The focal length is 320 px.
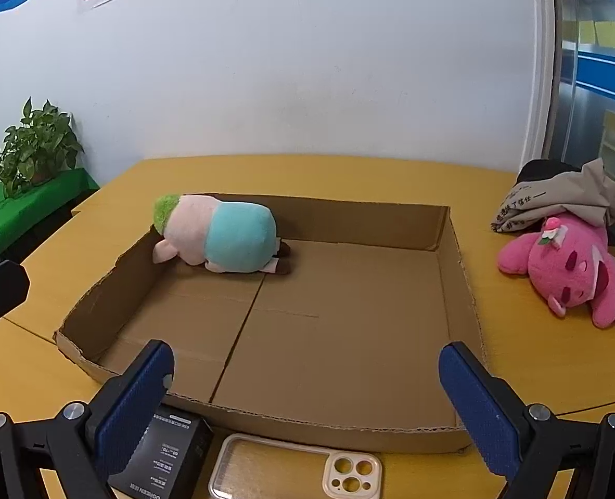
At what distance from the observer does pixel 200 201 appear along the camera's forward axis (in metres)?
0.43

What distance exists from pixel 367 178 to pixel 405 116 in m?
0.24

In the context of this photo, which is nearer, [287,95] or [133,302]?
[133,302]

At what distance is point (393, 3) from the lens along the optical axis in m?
0.63

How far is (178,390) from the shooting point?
308 mm

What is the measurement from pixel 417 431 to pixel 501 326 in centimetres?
24.7

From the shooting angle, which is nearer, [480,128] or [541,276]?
[541,276]

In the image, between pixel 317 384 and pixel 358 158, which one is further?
pixel 358 158

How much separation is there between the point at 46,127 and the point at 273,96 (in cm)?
85.9

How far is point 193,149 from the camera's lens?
97.0cm

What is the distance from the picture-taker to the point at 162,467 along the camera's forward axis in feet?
0.66

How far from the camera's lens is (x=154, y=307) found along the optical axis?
0.41 metres

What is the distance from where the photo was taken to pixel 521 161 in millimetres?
752

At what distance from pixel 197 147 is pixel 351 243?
697 mm

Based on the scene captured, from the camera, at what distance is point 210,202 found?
0.44 metres

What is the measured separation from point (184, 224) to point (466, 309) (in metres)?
0.37

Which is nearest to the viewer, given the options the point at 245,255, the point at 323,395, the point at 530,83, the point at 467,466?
the point at 467,466

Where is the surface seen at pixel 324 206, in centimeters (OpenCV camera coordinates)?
(2.6, -6.8, 49.6)

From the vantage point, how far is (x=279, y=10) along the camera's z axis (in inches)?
27.49

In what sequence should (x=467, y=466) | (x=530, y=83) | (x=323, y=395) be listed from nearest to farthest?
(x=467, y=466) → (x=323, y=395) → (x=530, y=83)

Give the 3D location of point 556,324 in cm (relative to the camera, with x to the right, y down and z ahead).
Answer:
(35.9, 10.8, 34.8)

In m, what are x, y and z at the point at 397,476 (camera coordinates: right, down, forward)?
(0.083, 0.209, 0.230)

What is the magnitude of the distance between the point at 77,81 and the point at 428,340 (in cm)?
132.2
